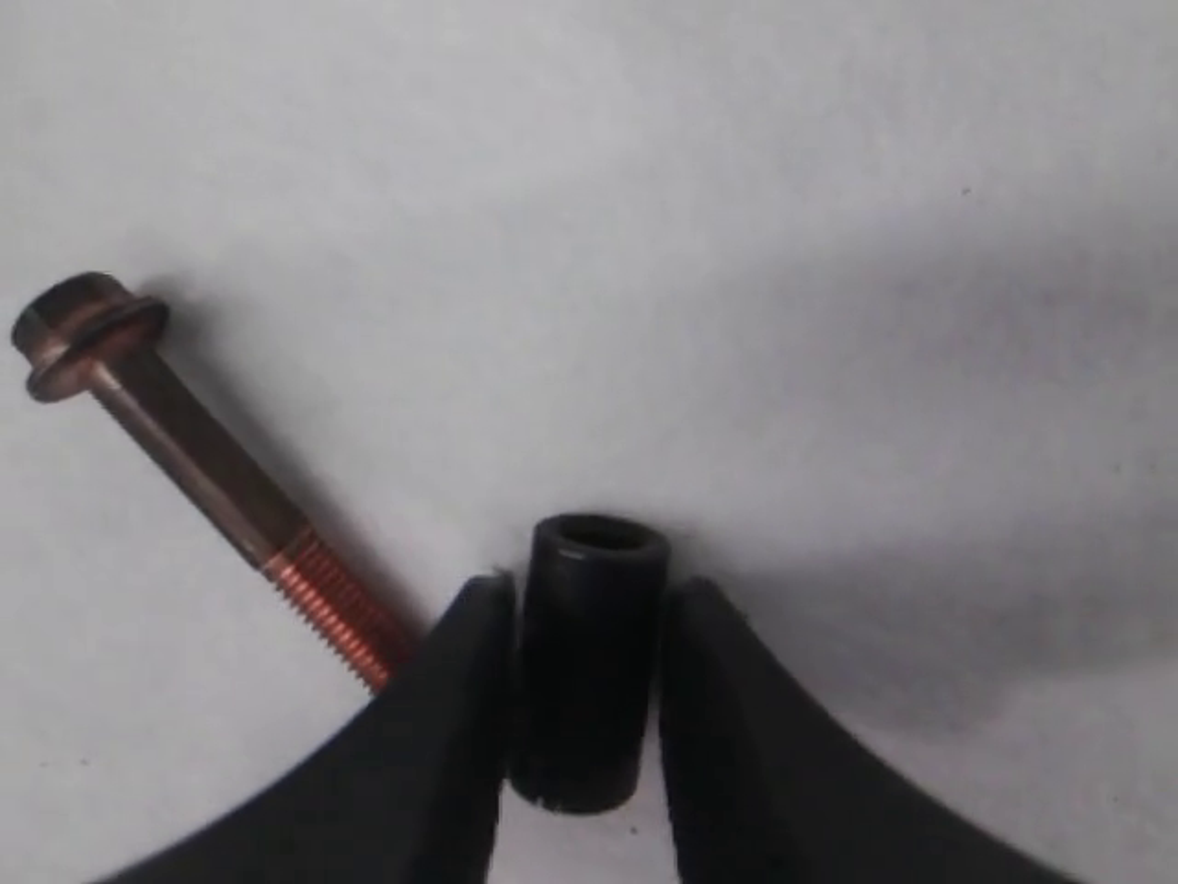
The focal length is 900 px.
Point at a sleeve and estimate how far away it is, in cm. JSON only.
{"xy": [591, 674], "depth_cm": 10.8}
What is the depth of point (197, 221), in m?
0.127
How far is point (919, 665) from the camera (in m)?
0.120
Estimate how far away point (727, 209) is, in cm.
11.7
